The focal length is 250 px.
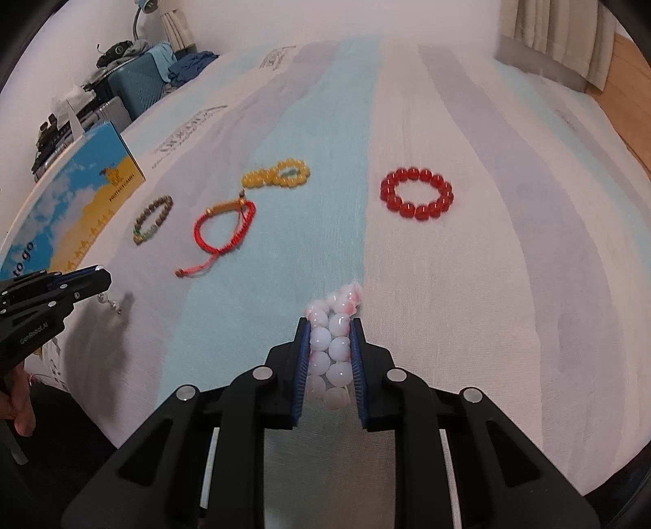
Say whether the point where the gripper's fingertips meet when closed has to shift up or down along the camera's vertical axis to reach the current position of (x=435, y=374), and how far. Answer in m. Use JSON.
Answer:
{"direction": "down", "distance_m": 0.035}

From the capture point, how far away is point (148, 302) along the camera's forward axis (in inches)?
7.15

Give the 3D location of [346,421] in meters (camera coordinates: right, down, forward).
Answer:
(0.009, 0.096, 0.132)

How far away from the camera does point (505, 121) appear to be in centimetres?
35.4

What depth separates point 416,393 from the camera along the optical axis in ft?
0.217

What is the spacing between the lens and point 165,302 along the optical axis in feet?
0.596

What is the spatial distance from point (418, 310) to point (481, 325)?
51mm

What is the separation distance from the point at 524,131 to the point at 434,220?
390 mm

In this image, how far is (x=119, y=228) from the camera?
0.778 feet

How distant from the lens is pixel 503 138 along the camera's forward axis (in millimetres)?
306

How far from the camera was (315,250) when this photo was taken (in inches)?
7.87

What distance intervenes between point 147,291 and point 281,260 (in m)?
0.136

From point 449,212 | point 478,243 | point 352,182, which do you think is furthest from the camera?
point 352,182

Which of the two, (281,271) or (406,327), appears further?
(281,271)

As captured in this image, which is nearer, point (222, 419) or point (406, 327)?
point (222, 419)

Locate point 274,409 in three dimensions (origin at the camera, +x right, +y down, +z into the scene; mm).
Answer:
(-17, 43, 65)

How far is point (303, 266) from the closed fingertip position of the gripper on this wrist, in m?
0.077

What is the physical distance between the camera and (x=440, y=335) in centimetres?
15.6

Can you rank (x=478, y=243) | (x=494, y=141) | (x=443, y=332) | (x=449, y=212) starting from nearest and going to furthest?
(x=443, y=332), (x=478, y=243), (x=449, y=212), (x=494, y=141)

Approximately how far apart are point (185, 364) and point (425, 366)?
17.2 centimetres

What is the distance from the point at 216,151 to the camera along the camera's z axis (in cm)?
31.2

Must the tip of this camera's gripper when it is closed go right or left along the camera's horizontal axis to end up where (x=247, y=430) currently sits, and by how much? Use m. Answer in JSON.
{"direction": "left", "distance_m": 0.023}

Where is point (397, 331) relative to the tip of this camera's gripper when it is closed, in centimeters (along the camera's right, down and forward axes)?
(4.3, 0.8, 3.1)

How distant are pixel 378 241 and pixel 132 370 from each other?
23.9cm

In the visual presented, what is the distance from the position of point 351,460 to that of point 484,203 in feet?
0.830

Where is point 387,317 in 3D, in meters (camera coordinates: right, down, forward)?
(0.038, 0.036, 0.167)

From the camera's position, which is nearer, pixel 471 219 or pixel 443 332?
pixel 443 332
